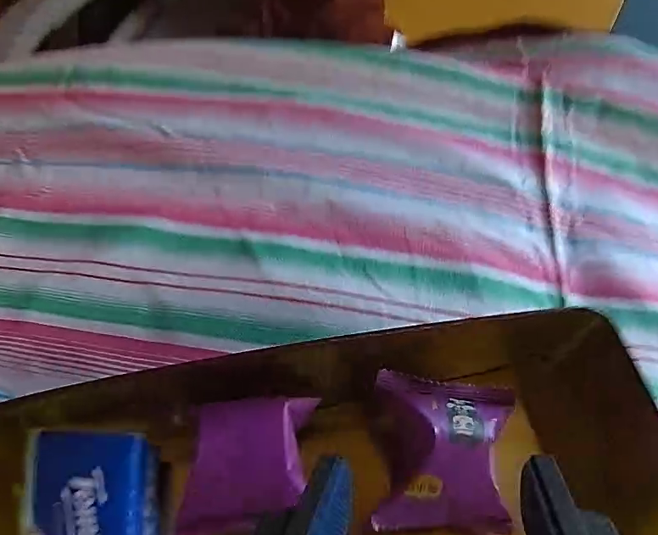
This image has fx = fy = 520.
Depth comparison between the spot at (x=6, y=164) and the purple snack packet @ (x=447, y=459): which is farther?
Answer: The spot at (x=6, y=164)
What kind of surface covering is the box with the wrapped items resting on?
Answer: A striped cloth
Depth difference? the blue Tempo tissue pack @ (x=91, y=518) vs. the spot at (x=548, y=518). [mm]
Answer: 70 millimeters
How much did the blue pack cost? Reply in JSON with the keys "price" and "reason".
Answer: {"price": null, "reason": "The photo shows no price for the blue pack, so I can't tell what it cost."}
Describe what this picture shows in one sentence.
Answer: A gripper reaches into a gold-coloured box holding two purple wrapped packets and a blue pack, set on a cloth with pink, green and white stripes.
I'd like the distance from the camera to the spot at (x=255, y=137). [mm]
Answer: 312 millimeters
